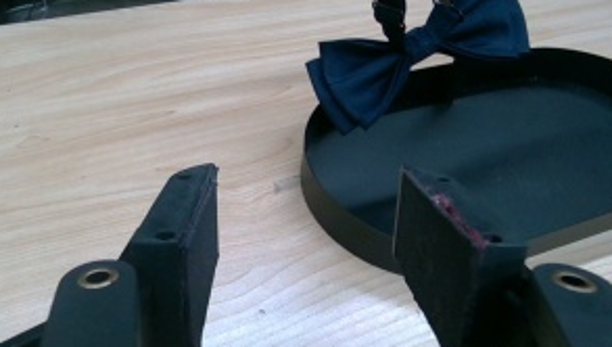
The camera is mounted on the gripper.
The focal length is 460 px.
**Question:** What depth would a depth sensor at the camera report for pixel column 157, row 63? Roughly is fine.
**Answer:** 38 cm

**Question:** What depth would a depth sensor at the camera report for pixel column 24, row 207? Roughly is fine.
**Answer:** 26 cm

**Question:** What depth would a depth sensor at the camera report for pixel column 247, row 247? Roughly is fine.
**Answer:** 27 cm

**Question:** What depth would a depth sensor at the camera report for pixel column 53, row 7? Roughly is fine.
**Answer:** 161 cm

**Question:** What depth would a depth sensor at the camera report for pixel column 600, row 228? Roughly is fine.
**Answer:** 29 cm

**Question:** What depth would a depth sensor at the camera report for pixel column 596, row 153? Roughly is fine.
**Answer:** 35 cm

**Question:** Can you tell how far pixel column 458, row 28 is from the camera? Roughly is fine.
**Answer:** 25 cm

